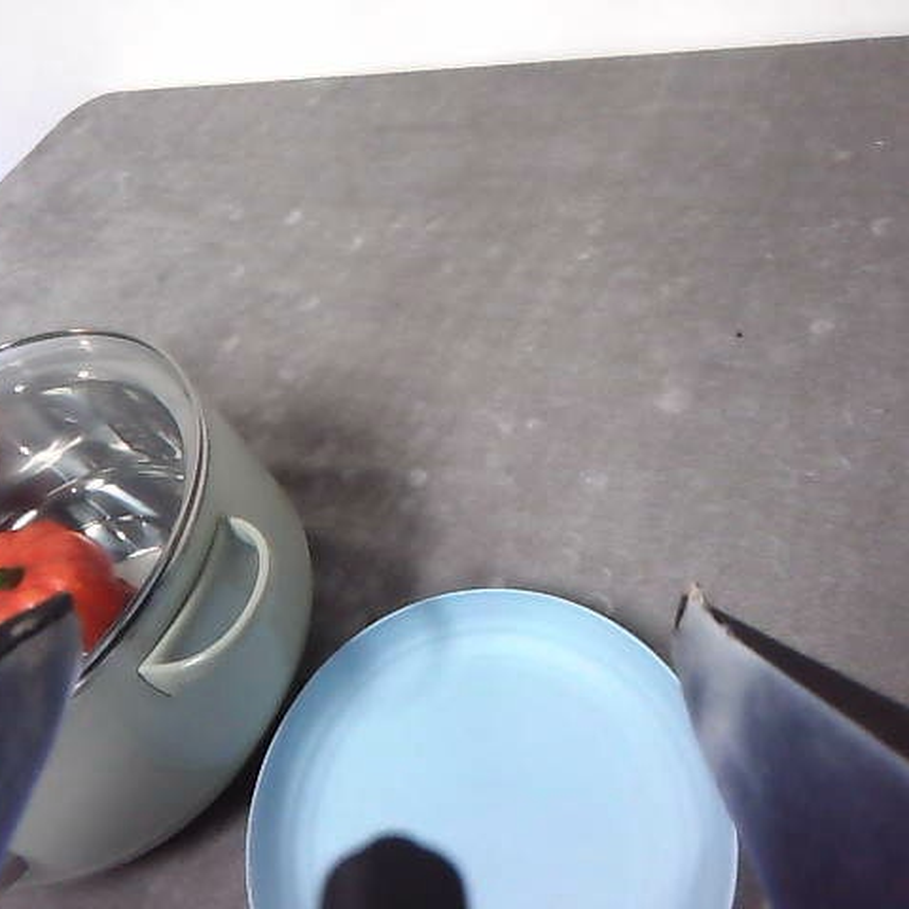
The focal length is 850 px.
Measured left/right from the fingertips, the orange pumpkin seen at [33, 574] sits 16 cm to the left.
Only counting the approach direction, the plate seen at [489, 758] is forward of the fingertip plane by 19 cm.
The up/down move of the end effector in its own frame that lines it up with the plate seen at [489, 758] is 19 cm down.
To bring the tool in line with the plate seen at [489, 758], nudge it right.
